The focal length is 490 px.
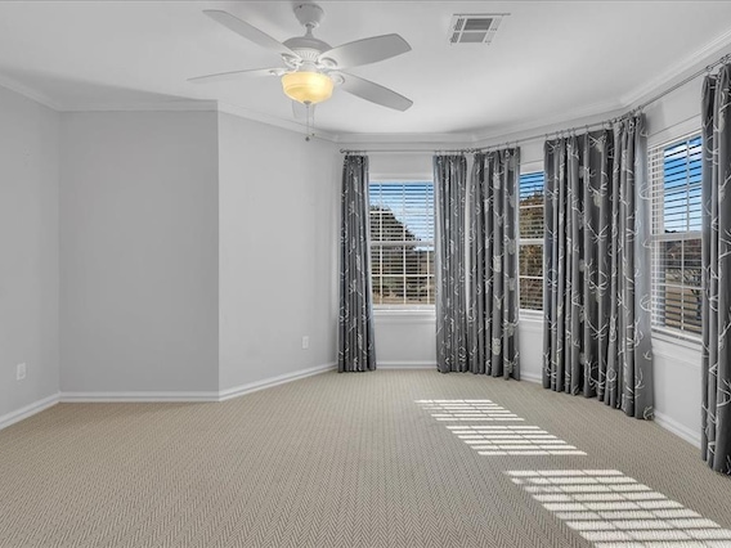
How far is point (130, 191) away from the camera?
4.27 metres

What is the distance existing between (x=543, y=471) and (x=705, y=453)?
1.01m

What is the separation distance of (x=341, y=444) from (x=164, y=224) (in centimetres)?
246

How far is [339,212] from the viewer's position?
5343mm

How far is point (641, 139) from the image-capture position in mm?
3691

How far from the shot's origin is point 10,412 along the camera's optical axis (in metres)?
3.76

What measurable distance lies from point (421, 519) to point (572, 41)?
9.41 ft

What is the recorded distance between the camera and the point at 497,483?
2660 mm

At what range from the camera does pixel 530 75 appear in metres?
3.53

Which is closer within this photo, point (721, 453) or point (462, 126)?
point (721, 453)

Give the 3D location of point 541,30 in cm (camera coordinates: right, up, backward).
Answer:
(103, 143, -282)

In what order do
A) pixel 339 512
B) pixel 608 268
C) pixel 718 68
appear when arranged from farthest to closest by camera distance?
pixel 608 268 → pixel 718 68 → pixel 339 512

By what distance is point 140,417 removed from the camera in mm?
3850

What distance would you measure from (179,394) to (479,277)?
3129mm

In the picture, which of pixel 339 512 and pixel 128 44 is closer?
pixel 339 512

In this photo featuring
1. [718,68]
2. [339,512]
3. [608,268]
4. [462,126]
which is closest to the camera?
[339,512]

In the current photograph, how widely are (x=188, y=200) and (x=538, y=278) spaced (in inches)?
136

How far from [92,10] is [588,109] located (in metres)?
3.77

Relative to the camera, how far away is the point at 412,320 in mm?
5441

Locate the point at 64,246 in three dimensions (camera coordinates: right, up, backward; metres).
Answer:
(-2.57, 0.24, -4.26)

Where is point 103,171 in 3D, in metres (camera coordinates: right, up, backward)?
(-2.25, 0.88, -4.27)

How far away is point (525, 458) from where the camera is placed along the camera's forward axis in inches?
117

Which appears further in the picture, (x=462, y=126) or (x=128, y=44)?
(x=462, y=126)
